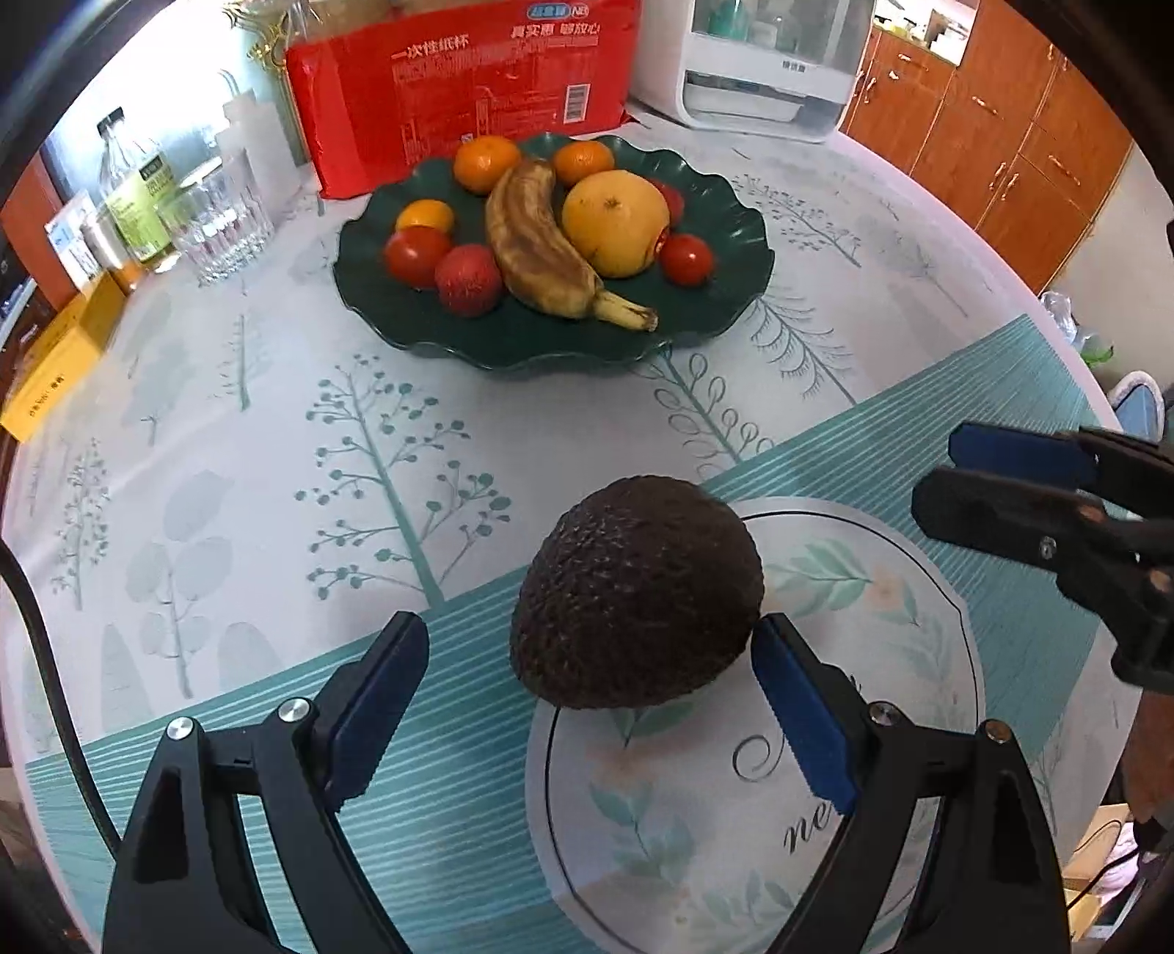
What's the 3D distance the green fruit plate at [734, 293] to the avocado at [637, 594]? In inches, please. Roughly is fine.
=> 6 in.
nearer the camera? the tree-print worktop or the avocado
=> The avocado.
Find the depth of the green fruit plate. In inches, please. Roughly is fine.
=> 8 in.
